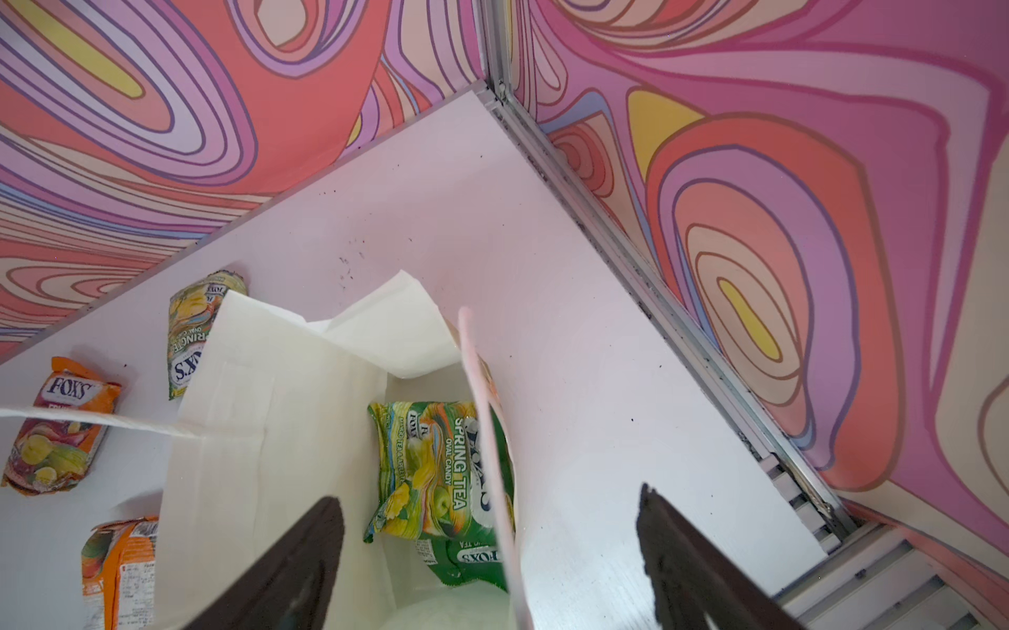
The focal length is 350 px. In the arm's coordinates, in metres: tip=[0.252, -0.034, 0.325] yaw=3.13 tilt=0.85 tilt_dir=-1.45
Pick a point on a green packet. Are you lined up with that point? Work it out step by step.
Green packet: at (432, 510)
Where the gripper would land if lowered vertically: (525, 472)
Offset right in the image ~ -0.085 m
Offset up in the image ~ -0.028 m
Image right, in the arm's axes = (cos(yaw), sin(yaw)) = (cos(3.13), sin(3.13)) = (-1.000, 0.012)
Image up, in the arm's axes = (-sin(yaw), cos(yaw)) = (-0.012, -1.000)
Move = offset right * image right + offset up * image up = -0.085 * (-1.000, 0.012) + (-0.028) * (-0.012, -1.000) = (0.085, 0.027) m
New position = tip + move = (0.252, -0.034) + (0.085, 0.027) = (0.337, -0.007) m
Distance to move = sqrt(0.085**2 + 0.027**2) = 0.089 m
Lined up (within 0.02 m)? 0.089 >= 0.02, so no
